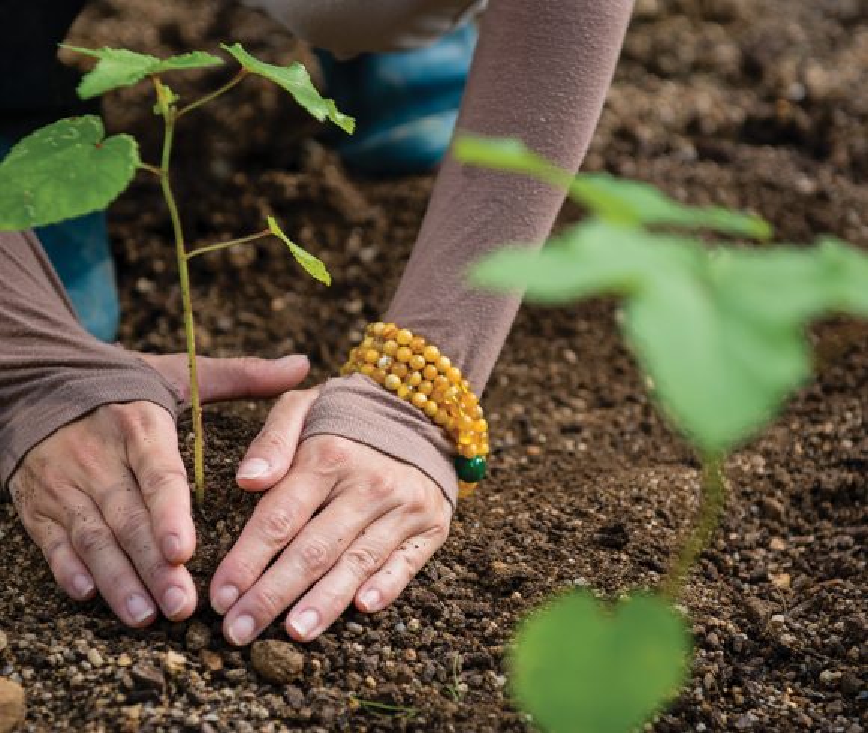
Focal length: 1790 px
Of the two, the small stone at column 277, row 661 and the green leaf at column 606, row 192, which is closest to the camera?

The green leaf is nearer the lens.

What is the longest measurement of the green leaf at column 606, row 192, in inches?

Roughly 3.7in.

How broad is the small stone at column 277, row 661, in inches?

About 0.8in across.

